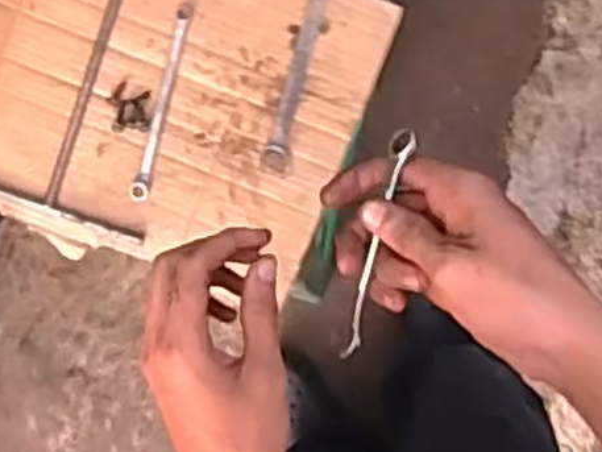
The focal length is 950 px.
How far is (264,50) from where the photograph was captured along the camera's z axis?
87.8cm

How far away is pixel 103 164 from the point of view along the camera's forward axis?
2.886 ft

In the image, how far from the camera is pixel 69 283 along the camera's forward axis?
1352 millimetres

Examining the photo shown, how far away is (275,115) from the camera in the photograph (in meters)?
0.877

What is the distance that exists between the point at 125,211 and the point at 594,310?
0.549 metres

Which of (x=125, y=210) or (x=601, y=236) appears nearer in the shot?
(x=125, y=210)

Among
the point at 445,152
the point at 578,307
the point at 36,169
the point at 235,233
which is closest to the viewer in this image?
the point at 578,307

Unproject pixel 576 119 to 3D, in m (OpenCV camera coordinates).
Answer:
(0.383, -0.149, 1.356)

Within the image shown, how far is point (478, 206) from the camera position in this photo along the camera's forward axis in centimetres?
43.7

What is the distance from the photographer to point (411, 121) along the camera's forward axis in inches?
52.53

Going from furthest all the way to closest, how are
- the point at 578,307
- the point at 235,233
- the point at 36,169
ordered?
1. the point at 36,169
2. the point at 235,233
3. the point at 578,307

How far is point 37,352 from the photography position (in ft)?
4.399

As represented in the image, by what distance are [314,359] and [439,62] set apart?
0.450 meters

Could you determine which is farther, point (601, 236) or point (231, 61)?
point (601, 236)

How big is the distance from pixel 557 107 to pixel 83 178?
74.5 centimetres

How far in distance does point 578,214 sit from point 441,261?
98.4 centimetres

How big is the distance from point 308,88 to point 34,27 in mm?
266

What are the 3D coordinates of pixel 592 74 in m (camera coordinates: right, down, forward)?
(0.404, -0.211, 1.352)

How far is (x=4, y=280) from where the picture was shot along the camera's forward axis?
1348 mm

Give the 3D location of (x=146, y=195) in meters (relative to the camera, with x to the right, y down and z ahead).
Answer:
(-0.145, -0.029, 0.882)

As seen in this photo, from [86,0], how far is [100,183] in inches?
6.81

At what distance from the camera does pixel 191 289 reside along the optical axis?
0.454m

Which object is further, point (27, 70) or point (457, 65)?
point (457, 65)
